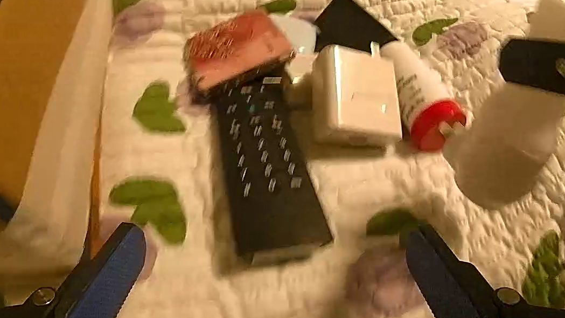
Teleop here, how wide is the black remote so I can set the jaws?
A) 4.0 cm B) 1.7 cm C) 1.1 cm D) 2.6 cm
A

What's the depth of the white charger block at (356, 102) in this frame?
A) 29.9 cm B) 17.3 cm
B

